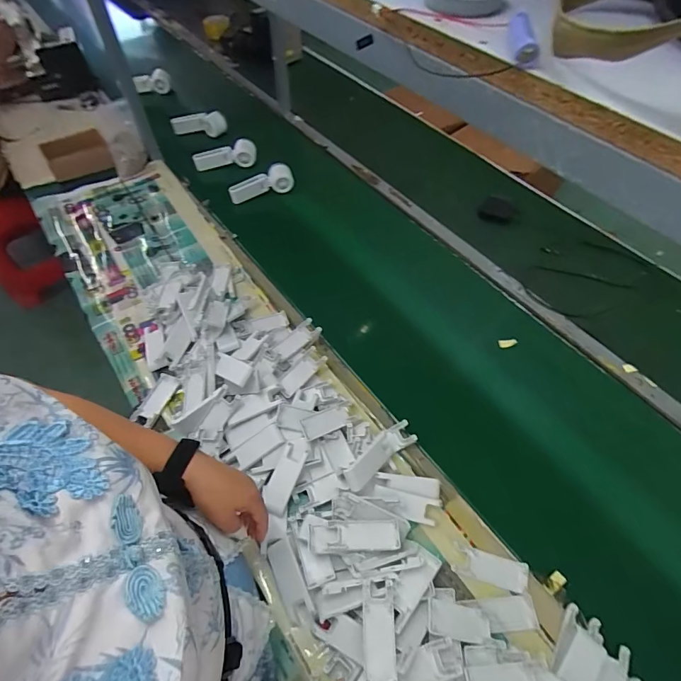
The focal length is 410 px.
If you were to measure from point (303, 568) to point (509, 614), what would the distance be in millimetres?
286

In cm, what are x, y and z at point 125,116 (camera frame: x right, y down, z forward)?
(-56.6, -59.0, 107.0)

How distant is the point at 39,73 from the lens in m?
1.275

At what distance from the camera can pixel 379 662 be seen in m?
0.476

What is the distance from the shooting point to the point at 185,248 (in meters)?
0.943

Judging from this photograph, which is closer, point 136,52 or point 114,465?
point 114,465

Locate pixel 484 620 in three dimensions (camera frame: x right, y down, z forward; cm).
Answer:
(18.9, 36.7, 53.2)

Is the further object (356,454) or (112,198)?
(112,198)

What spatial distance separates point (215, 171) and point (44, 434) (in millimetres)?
1036

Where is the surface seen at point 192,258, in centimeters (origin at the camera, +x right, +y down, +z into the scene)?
(-33.5, -18.6, 91.9)

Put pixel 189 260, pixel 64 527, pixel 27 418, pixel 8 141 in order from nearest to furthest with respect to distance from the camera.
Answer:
pixel 64 527, pixel 27 418, pixel 189 260, pixel 8 141

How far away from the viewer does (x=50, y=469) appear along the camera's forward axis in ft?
0.803

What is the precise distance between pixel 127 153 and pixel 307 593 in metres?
1.117

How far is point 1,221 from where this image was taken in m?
1.516

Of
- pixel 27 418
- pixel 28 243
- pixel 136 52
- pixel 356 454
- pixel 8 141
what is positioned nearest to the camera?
pixel 27 418

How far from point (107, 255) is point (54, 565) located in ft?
2.870

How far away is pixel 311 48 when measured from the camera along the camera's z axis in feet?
4.683

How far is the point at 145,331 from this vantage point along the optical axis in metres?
0.804

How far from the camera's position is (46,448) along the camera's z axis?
251 millimetres

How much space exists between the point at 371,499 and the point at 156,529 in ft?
1.261

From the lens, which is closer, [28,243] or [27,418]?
[27,418]

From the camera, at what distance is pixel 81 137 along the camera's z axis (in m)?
1.125

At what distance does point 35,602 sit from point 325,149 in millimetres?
1229
